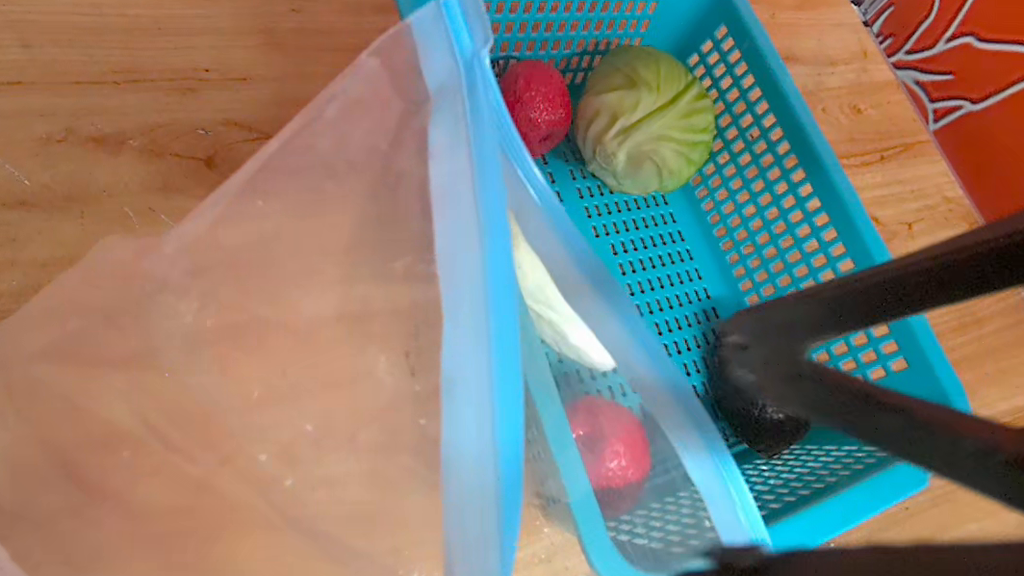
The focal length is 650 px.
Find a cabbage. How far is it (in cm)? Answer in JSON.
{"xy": [649, 112], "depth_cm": 42.3}
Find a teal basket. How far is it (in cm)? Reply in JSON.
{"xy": [764, 228], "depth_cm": 45.8}
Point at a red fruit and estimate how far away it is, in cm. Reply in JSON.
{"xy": [533, 84], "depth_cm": 42.9}
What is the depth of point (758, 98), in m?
0.453
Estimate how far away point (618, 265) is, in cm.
46.5
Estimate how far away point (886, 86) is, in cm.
67.2
